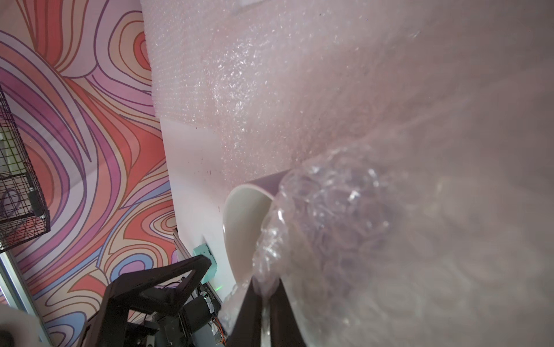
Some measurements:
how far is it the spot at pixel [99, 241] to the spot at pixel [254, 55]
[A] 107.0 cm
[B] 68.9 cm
B

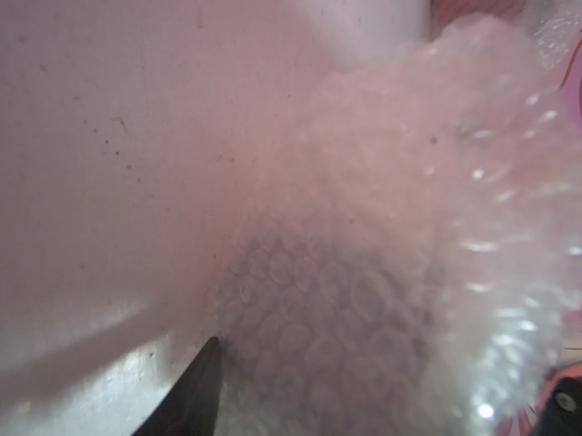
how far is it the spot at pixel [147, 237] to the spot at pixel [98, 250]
1.4 cm

